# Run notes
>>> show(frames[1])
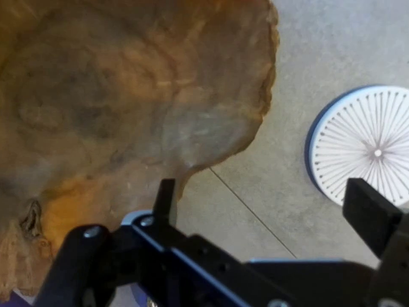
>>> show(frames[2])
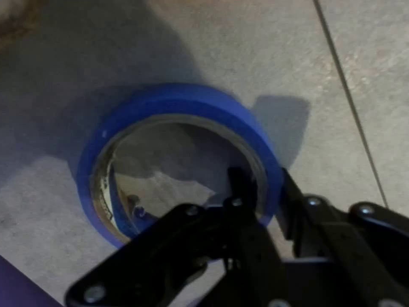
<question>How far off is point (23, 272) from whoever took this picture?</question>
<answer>~211 mm</answer>
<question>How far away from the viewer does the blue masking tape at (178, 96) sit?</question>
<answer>~127 mm</answer>
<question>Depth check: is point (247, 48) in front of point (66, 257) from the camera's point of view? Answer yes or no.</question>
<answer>yes</answer>
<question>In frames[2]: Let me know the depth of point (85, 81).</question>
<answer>~147 mm</answer>
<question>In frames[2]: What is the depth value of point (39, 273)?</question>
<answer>~211 mm</answer>
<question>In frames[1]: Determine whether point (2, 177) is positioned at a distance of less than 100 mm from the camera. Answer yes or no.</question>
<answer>no</answer>
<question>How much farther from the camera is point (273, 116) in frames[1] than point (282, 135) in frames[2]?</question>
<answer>89 mm</answer>
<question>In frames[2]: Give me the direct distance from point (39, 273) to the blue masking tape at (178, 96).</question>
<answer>~168 mm</answer>
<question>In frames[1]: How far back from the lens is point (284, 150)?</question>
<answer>~257 mm</answer>
